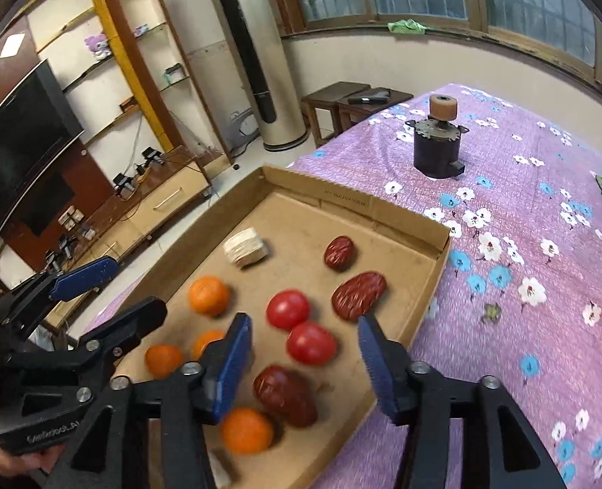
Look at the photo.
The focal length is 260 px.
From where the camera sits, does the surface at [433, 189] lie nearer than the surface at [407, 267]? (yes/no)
No
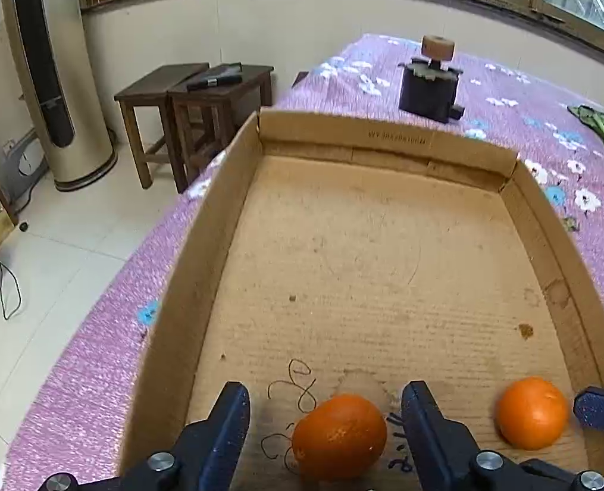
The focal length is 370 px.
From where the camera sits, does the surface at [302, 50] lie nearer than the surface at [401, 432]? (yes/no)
No
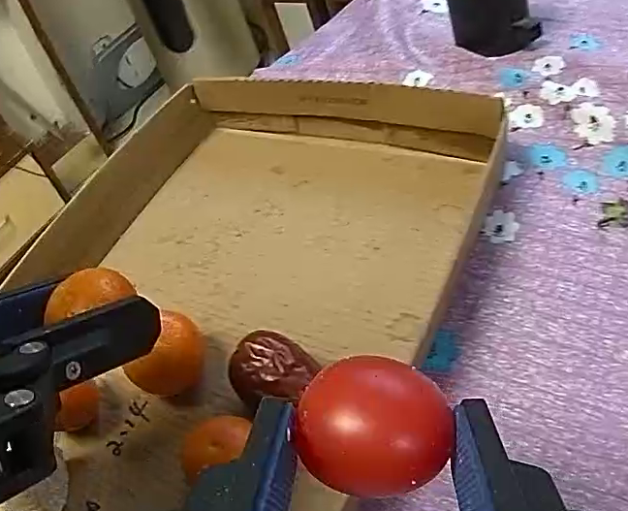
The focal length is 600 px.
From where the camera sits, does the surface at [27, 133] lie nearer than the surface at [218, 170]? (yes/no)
No
